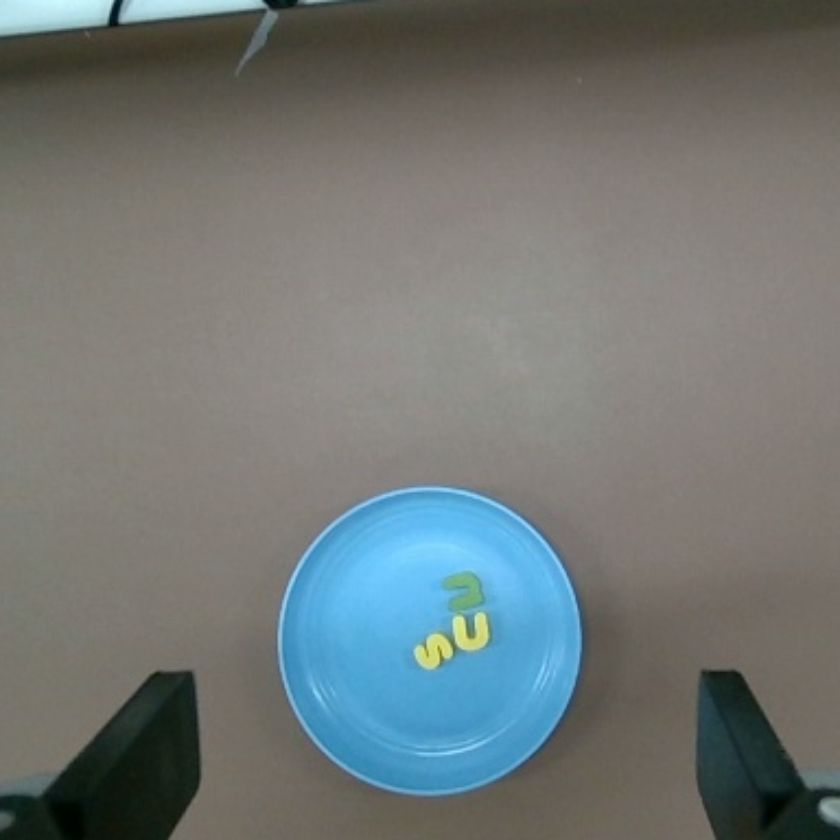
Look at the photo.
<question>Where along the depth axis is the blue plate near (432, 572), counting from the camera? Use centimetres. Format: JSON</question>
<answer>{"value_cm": 57.6}</answer>
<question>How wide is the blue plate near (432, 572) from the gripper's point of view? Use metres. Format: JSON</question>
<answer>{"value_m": 0.198}</answer>
